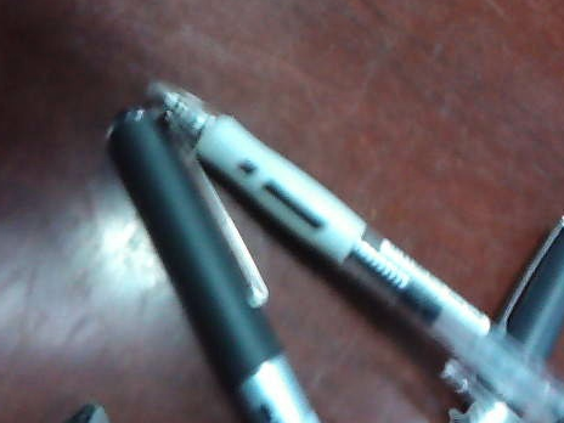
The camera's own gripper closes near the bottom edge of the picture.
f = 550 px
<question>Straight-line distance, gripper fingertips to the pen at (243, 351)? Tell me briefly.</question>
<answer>Close to 1.4cm.</answer>
